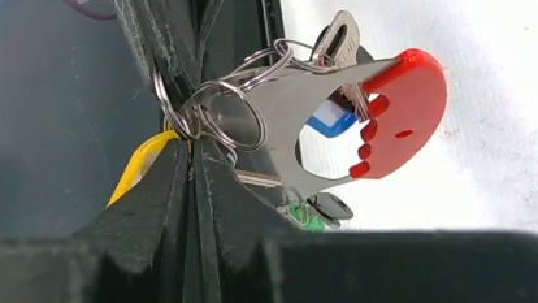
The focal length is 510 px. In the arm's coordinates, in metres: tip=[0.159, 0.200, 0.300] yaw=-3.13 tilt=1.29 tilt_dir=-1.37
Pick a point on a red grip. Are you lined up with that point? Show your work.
Red grip: at (408, 107)
Spot straight below the gripper: (420, 229)
Gap right in the picture ≈ 0.053 m, ignoring height (the point only appears left of the landing spot because of the viewpoint)
Gap up in the picture ≈ 0.015 m
Picture right, in the arm's axes = (cos(yaw), sin(yaw)) = (cos(-3.13), sin(-3.13)) = (-1.000, -0.012)
Picture up, in the arm's axes = (-sin(yaw), cos(yaw)) = (0.012, -1.000)
Move = gap right × picture right + gap up × picture up = 0.053 × (-1.000, -0.012) + 0.015 × (0.012, -1.000) = (-0.053, -0.016) m
New position = tip + move = (0.159, 0.200) + (-0.053, -0.016) = (0.106, 0.184) m
Distance to move = √((-0.053)² + (-0.016)²) = 0.055 m
Lined up (within 0.02 m)? 0.055 ≥ 0.02, so no
